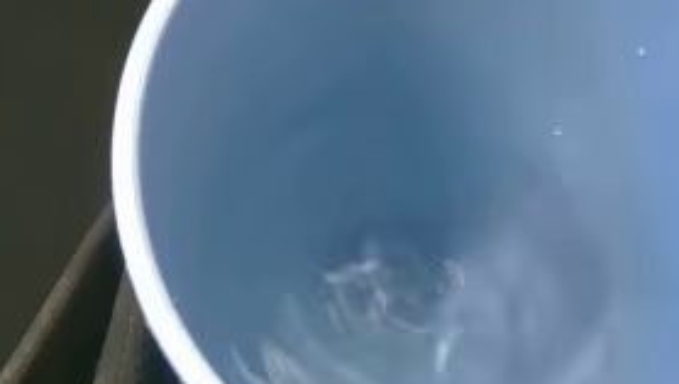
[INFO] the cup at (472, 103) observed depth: 12.6 cm
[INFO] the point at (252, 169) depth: 11.7 cm
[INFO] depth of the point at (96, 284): 10.1 cm
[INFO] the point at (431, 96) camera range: 12.5 cm
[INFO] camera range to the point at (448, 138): 13.1 cm
